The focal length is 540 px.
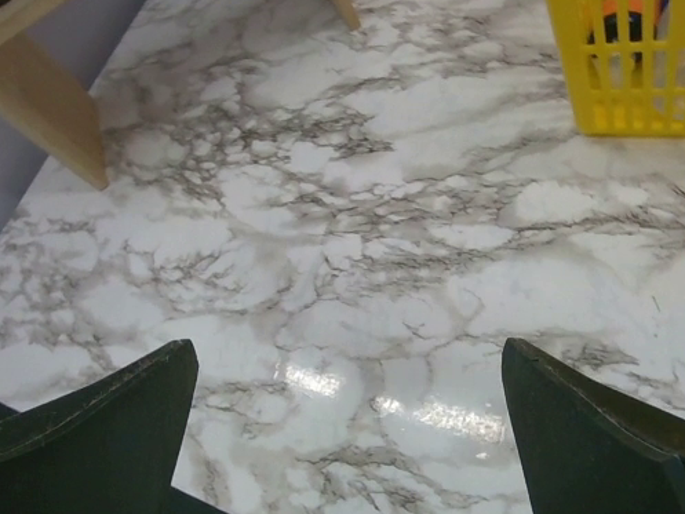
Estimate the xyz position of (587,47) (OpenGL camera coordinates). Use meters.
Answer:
(0.175, 0.149, -0.382)

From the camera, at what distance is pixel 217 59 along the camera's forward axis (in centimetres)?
76.4

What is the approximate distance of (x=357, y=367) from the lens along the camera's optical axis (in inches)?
18.28

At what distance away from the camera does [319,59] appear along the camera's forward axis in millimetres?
678

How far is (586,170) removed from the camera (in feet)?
1.528

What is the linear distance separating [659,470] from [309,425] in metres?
0.414

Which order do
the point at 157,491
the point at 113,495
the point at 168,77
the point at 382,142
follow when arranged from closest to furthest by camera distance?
the point at 113,495, the point at 157,491, the point at 382,142, the point at 168,77

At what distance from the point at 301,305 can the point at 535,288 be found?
0.215m

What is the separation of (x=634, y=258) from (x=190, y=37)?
0.685m

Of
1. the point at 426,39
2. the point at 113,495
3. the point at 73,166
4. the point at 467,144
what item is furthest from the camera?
the point at 73,166

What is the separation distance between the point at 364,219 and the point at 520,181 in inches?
5.94

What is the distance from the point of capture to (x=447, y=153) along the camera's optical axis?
53.4cm

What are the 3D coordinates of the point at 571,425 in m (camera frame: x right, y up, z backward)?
(0.042, -0.031, -0.096)

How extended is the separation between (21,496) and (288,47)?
2.325 feet

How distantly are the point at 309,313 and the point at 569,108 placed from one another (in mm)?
311

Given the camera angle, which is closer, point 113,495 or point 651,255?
point 113,495

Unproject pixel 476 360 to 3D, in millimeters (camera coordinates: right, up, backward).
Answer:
(107, -83, -426)

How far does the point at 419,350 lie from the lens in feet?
1.471

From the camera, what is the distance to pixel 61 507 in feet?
0.276

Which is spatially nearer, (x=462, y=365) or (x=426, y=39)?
(x=462, y=365)

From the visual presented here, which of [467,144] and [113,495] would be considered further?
[467,144]

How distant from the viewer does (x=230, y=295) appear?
558mm

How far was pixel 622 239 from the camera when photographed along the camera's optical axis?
42.5 cm
